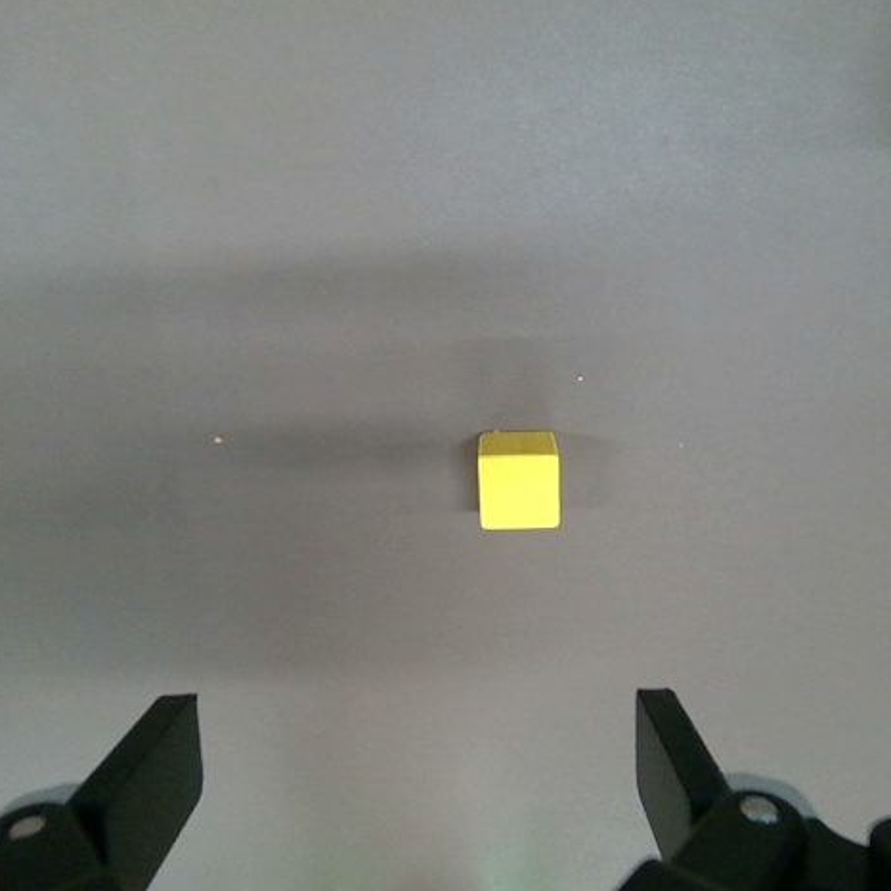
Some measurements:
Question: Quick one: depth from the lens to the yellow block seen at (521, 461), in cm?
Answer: It's about 45.1 centimetres away.

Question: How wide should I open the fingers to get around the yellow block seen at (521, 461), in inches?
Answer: Probably around 1.9 inches.

